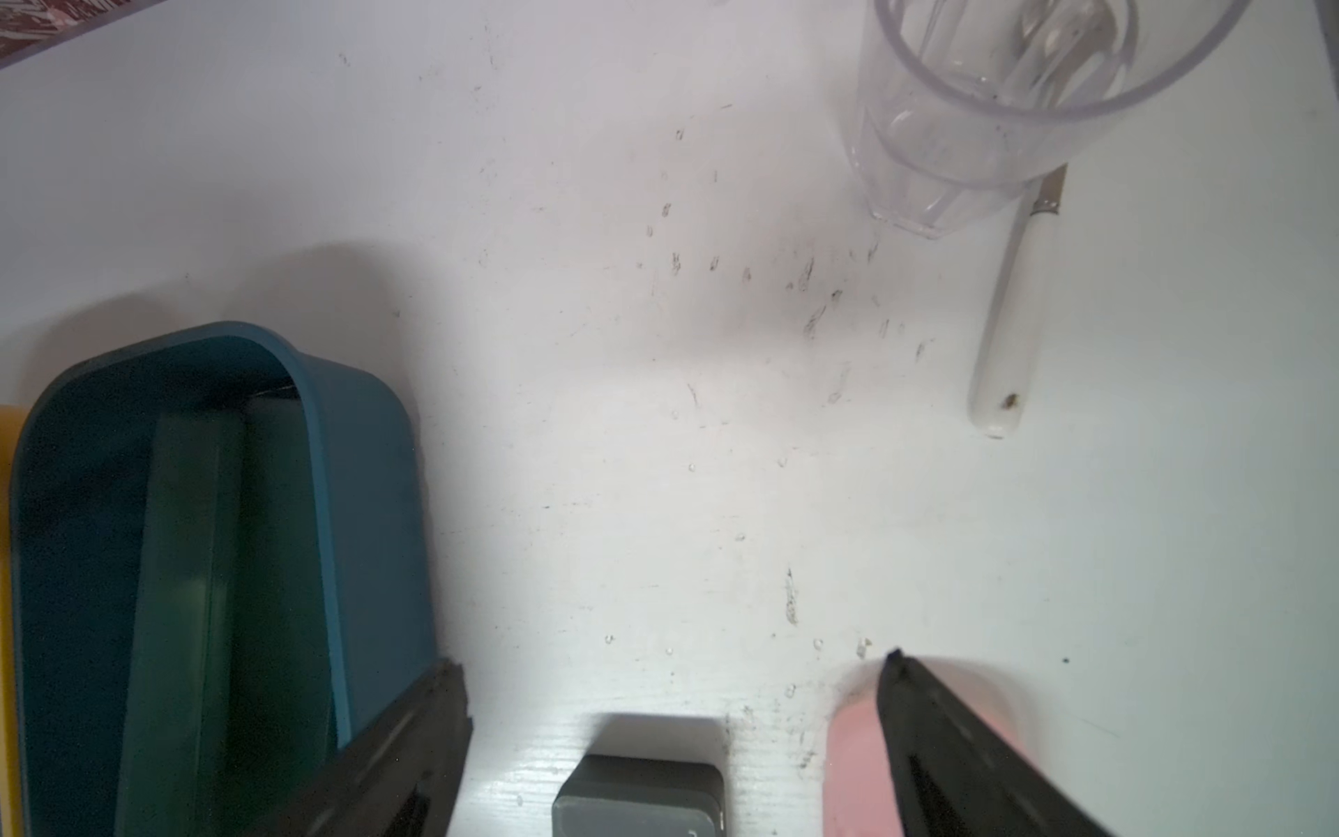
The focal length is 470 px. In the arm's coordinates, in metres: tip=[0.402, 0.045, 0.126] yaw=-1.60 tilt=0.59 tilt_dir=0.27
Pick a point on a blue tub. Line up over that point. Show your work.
Blue tub: pixel (114, 437)
Where the gripper would land: (722, 565)
Gap right in the image: about -0.287 m
Gap up in the image: about 0.050 m
Image right, in the arm's axes = (cos(yaw), sin(yaw)) = (cos(-1.60), sin(-1.60)) = (-0.029, -1.000)
Image up, in the arm's axes = (-sin(yaw), cos(yaw)) = (1.000, -0.029)
Move = gap right * image right + gap up * image up = -0.287 * (-0.029, -1.000) + 0.050 * (1.000, -0.029) = (0.058, 0.286) m
Goal = tip + move = (0.402, 0.045) + (0.058, 0.286) = (0.460, 0.331) m
Length of the move = sqrt(0.058^2 + 0.286^2) = 0.292 m
Already lined up (within 0.02 m)? 0.292 >= 0.02, so no
